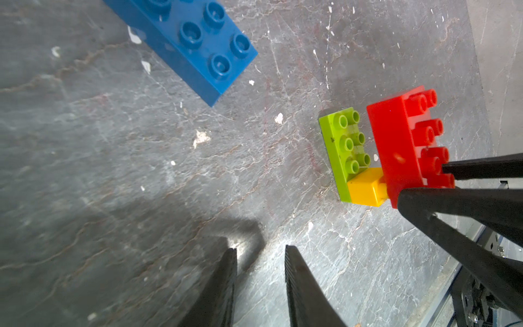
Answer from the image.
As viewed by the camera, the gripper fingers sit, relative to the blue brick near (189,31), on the right.
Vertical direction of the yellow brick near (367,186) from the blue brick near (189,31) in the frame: down
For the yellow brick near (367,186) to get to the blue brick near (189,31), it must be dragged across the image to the left.
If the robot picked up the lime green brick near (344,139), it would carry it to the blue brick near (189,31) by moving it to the left in the frame.
